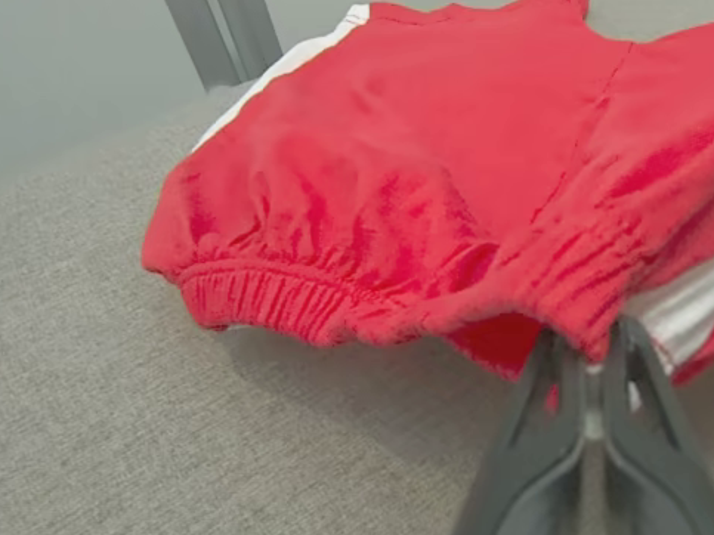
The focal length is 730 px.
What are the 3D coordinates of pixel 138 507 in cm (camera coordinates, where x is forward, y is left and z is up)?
(21.7, 5.8, -6.6)

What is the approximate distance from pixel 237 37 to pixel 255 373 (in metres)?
0.54

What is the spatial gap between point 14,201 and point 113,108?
0.35m

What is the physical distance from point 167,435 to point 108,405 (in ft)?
0.09

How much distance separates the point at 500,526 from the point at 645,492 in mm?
16

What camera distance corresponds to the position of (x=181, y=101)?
73.0cm

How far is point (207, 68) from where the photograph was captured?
72.4 cm

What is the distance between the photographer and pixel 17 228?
351mm

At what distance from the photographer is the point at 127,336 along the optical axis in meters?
0.27

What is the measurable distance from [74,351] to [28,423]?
3.0 cm

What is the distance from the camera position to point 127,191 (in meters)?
0.35

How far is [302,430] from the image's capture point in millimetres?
221

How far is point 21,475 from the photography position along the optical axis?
0.24 meters

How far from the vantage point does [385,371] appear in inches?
8.93

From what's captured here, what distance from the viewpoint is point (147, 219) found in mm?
327

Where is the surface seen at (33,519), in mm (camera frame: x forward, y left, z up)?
(224, 86, -69)

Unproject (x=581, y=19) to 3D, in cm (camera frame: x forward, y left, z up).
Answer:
(36.0, -11.3, 12.8)
